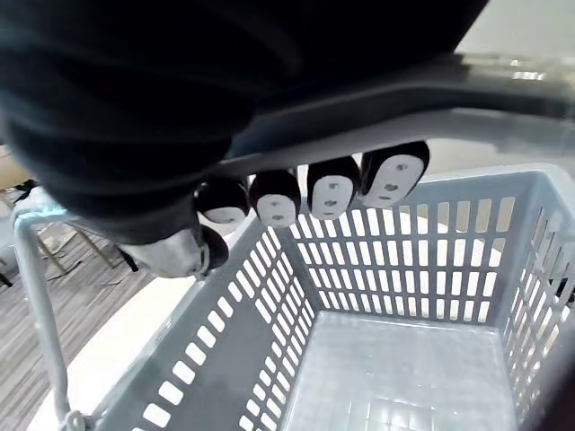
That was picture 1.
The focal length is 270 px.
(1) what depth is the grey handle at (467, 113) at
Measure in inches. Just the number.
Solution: 2
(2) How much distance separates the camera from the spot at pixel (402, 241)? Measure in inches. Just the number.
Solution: 10
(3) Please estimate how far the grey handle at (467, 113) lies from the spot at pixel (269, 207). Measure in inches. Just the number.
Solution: 2
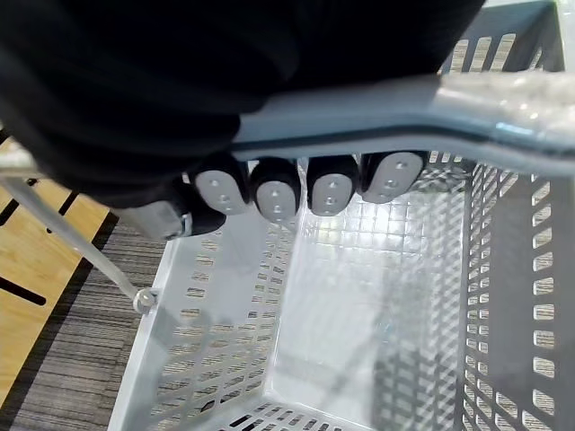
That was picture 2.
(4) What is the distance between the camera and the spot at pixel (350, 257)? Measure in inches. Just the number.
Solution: 13
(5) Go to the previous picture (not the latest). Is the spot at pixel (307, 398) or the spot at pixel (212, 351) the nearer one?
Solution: spot at pixel (212, 351)
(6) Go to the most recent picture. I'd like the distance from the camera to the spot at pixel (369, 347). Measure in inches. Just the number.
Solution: 12
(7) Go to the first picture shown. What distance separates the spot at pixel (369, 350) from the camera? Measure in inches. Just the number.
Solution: 13
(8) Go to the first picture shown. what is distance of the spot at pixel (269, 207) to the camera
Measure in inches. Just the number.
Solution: 4
